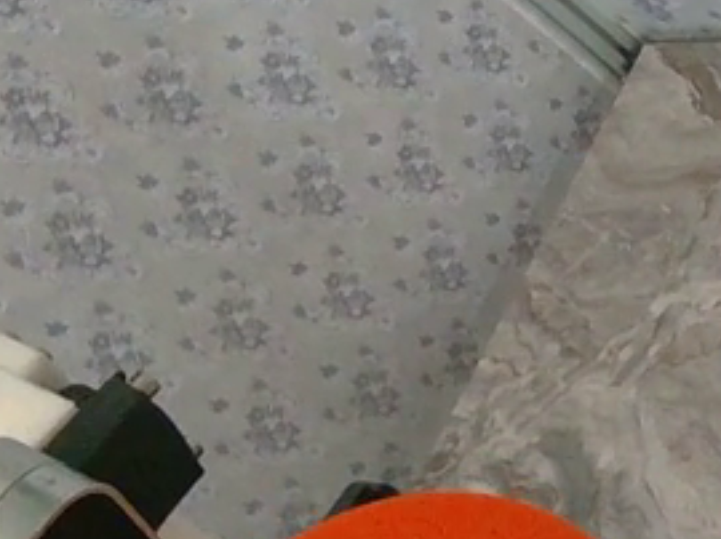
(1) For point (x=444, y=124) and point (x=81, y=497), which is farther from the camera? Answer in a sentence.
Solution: That would be point (x=444, y=124).
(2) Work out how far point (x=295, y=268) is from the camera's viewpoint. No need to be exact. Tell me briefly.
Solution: 820 millimeters, roughly.
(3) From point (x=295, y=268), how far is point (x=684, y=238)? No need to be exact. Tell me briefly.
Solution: ~299 millimeters
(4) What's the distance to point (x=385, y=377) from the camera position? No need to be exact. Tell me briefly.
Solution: Approximately 864 millimeters.
